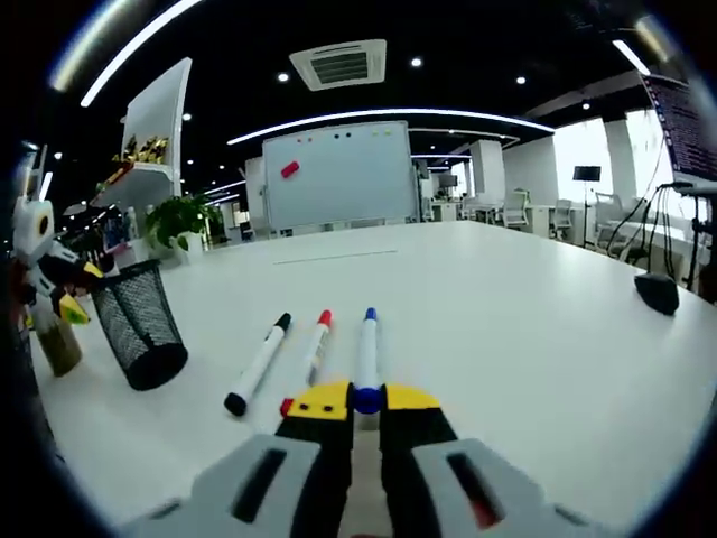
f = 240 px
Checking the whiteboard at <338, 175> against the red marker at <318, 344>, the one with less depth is the red marker.
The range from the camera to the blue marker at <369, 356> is 141mm.
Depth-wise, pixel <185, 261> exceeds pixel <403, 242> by 159mm.
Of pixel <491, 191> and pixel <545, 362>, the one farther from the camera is pixel <491, 191>.
